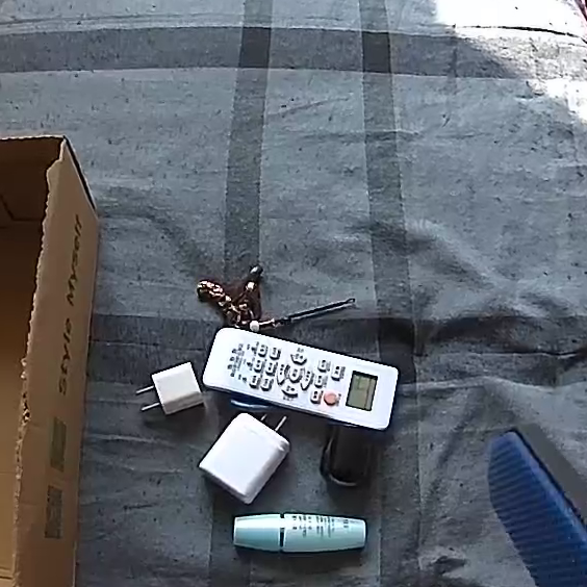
(1) What depth would a depth sensor at the camera report for the white remote near <301, 377>?
Solution: Estimated at 44.2 centimeters.
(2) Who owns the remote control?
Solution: I can't tell from the photo who owns it.
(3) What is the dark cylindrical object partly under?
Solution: It is partly under the remote control.
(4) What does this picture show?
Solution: A few small items, including a white remote control, two white plug adapters and a light teal tube, lie on grey fabric with darker stripes beside a cardboard box.
